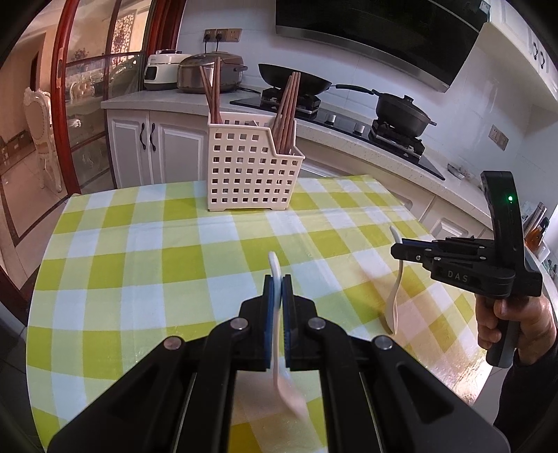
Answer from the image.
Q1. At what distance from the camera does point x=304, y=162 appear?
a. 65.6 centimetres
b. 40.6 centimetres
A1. a. 65.6 centimetres

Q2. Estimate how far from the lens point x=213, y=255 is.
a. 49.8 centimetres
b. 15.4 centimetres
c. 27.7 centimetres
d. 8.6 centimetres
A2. c. 27.7 centimetres

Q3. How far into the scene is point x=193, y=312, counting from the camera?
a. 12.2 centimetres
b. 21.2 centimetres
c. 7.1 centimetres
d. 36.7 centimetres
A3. b. 21.2 centimetres

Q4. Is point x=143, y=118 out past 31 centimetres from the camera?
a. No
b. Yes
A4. b. Yes

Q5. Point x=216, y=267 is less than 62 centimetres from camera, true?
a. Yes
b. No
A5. a. Yes

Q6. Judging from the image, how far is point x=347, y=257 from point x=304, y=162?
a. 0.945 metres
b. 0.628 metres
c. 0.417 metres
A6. c. 0.417 metres

